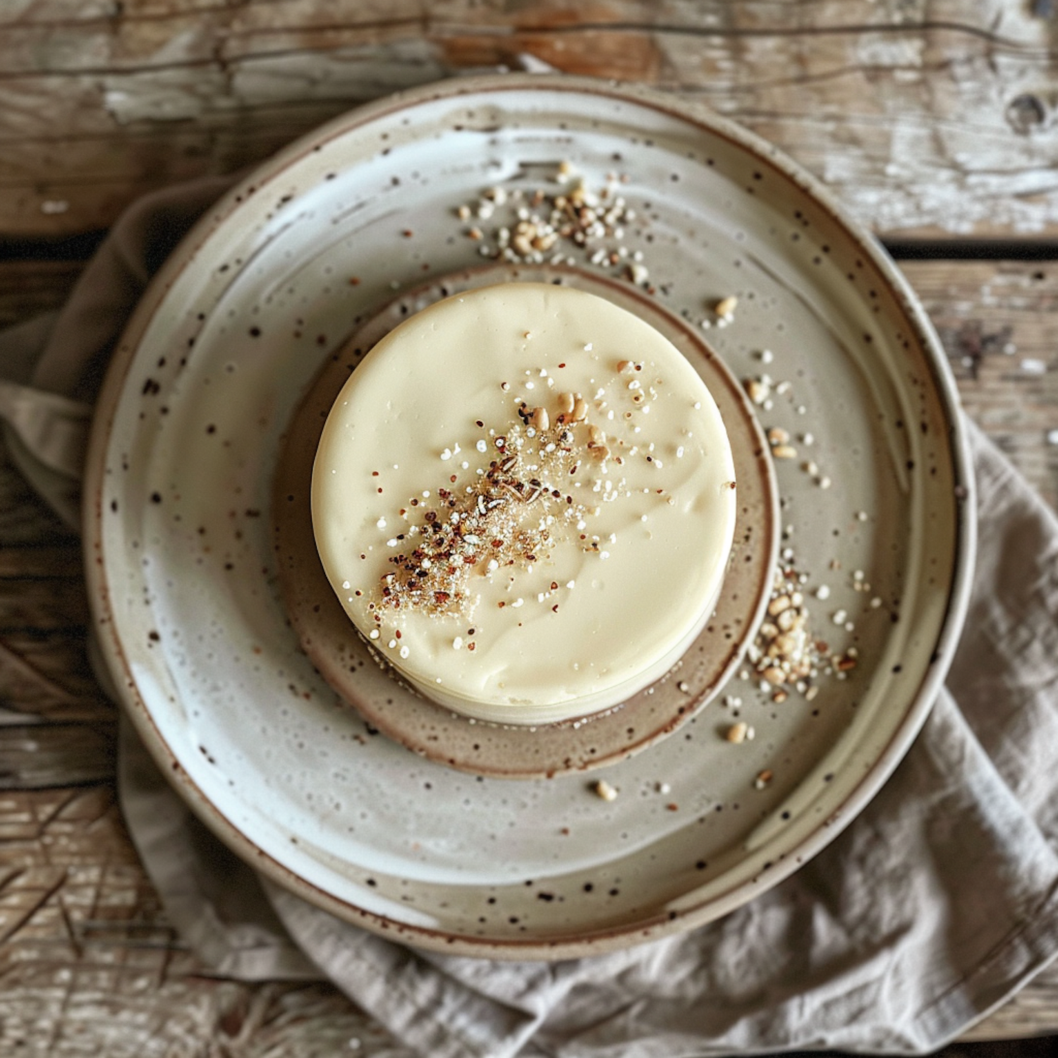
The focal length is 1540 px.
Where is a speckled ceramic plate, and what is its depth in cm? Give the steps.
Position in the image: (307, 310)
Edges: (97, 621), (954, 418)
Size in pixels = √((954 − 97)² + (621 − 418)²) = 881 px
Actual size ≈ 22.3 cm
Distance = focal length × actual size ÷ size in pixels = 1540 × 22.3 ÷ 881 = 39.0 cm
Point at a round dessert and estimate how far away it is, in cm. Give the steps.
Position in the image: (524, 501)
Edges: (479, 289), (571, 717)
Size in pixels = √((571 − 479)² + (717 − 289)²) = 438 px
Actual size ≈ 10.0 cm
Distance = focal length × actual size ÷ size in pixels = 1540 × 10.0 ÷ 438 = 35.2 cm
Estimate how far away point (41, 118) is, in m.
0.432
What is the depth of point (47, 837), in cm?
42.8
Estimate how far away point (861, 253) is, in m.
0.387
